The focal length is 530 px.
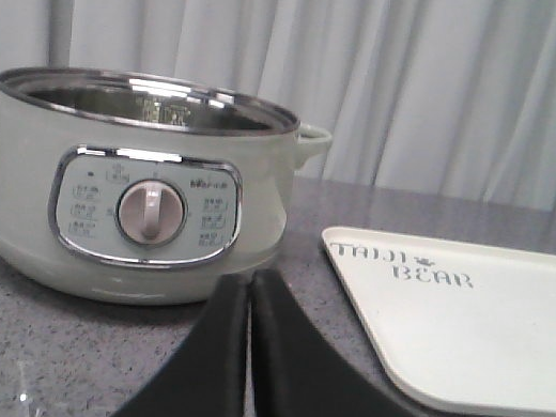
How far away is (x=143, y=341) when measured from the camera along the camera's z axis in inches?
13.40

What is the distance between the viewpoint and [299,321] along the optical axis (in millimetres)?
95

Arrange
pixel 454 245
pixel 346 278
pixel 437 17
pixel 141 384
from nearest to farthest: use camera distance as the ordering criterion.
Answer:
pixel 141 384
pixel 346 278
pixel 454 245
pixel 437 17

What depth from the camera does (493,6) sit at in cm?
75.8

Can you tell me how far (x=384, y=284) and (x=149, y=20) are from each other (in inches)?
19.29

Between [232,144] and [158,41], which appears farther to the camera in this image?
[158,41]

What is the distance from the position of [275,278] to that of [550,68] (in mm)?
813

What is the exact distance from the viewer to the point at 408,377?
1.136ft

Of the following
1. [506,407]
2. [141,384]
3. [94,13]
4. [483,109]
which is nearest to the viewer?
[141,384]

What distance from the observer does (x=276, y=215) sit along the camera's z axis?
0.398 m

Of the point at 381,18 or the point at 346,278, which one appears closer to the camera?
the point at 346,278

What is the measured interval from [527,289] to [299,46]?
42.7 cm

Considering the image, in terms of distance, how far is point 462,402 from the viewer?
328 mm

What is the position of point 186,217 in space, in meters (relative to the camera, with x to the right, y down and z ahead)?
(-0.057, 0.006, 0.327)

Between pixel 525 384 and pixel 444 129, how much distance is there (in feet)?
1.635

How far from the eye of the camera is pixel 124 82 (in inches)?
19.66

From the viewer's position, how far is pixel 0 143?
1.116ft

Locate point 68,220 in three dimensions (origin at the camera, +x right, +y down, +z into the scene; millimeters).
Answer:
(-127, 8, 317)

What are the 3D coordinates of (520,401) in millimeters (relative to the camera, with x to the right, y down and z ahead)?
(150, 120, 351)

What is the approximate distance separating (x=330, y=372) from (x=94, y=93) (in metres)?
0.457

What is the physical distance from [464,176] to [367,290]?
0.469 metres

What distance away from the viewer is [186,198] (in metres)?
0.323

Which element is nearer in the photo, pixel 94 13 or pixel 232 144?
pixel 232 144
